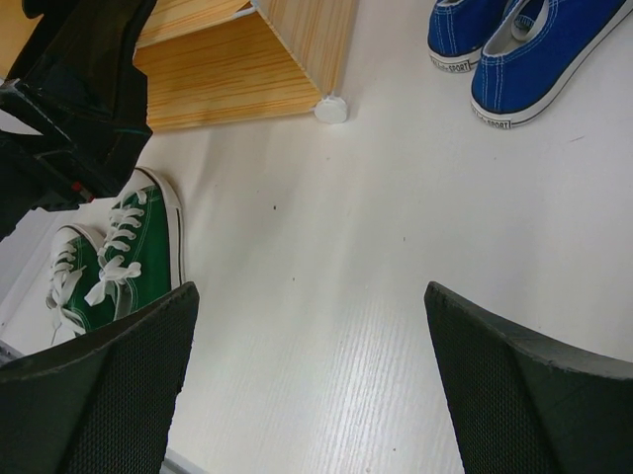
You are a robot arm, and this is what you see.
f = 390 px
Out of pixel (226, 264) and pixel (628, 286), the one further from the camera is pixel (226, 264).
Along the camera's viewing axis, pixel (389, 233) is 369 millimeters out.
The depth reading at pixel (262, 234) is 436 millimeters.
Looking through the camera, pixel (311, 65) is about 388 millimeters away.
